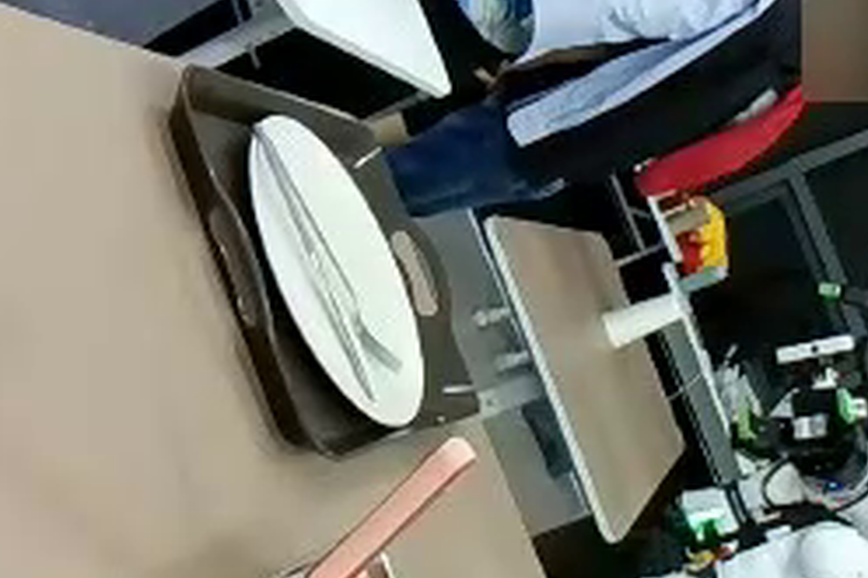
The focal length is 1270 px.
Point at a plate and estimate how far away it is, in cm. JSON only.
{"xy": [355, 236], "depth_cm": 102.6}
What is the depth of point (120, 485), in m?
0.60
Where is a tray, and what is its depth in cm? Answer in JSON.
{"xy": [215, 113], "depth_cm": 87.8}
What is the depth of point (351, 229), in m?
1.02
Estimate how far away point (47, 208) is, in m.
0.62
